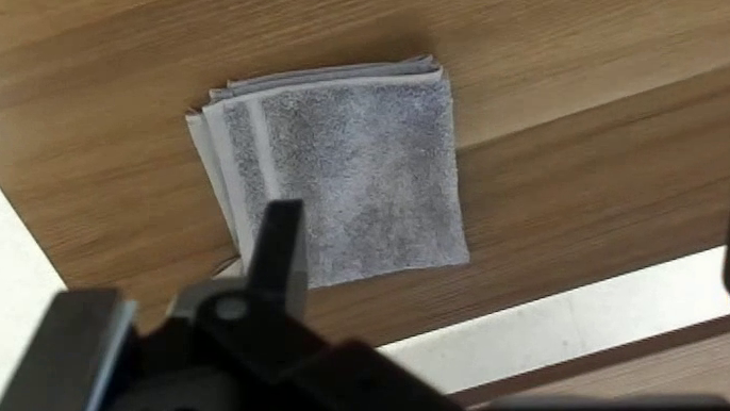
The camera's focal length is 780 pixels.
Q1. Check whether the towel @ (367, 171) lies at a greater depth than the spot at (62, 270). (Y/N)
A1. N

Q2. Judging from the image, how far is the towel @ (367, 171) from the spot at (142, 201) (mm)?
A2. approximately 176 mm

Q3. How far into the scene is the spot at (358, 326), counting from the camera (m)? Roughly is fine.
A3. approximately 0.65 m

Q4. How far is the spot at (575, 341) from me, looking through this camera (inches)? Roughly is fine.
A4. approximately 68 in

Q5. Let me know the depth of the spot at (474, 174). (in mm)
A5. approximately 580 mm

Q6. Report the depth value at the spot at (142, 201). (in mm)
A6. approximately 585 mm

